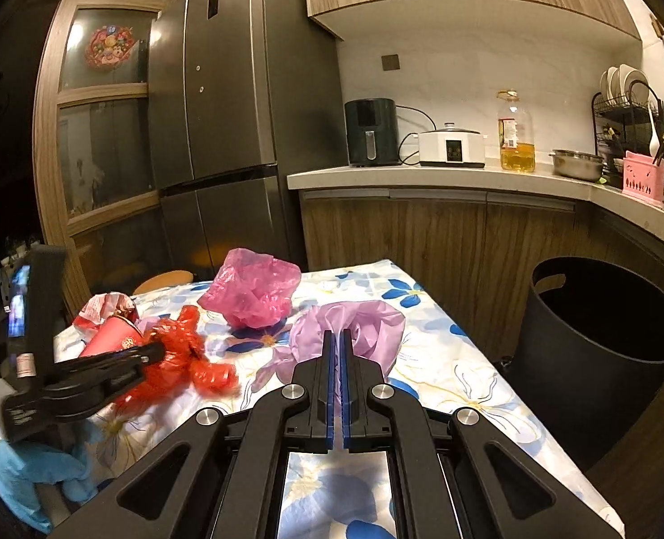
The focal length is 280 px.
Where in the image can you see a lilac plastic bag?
(366, 323)

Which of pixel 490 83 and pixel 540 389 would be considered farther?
pixel 490 83

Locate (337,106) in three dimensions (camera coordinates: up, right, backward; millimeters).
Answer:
(803, 25, -1172)

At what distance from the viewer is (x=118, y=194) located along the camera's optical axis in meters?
0.983

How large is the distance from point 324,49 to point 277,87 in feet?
1.620

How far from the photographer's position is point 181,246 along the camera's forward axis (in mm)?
1131

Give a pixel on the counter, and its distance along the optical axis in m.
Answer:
(429, 177), 0.705 m

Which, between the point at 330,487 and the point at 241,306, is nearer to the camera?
the point at 330,487

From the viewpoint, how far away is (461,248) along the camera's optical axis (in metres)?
0.753

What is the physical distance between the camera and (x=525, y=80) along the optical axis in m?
0.796

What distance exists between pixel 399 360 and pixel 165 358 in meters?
0.231

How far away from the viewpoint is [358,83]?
3.770 feet

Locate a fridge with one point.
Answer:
(232,121)

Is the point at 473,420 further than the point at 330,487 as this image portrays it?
No

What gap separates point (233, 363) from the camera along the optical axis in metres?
0.265

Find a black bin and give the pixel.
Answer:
(600, 358)

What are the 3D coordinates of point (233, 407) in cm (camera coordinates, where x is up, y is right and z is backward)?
(-12.2, -8.7, -20.8)

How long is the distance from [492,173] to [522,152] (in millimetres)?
404

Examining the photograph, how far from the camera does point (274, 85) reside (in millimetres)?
751

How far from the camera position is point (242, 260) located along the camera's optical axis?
28.5 centimetres

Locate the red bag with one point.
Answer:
[182,345]

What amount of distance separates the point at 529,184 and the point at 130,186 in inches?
63.97
